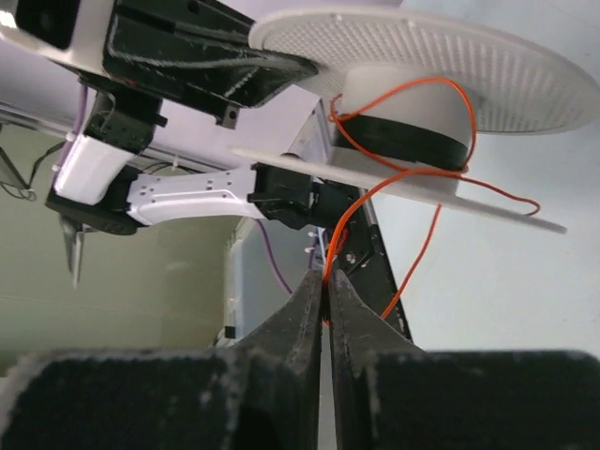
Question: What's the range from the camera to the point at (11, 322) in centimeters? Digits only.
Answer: 130.9

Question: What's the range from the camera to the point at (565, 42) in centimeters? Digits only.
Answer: 34.9

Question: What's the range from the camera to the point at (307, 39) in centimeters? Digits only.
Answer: 20.0

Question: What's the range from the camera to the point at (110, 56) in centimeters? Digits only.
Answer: 25.5

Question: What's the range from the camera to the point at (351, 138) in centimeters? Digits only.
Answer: 21.8

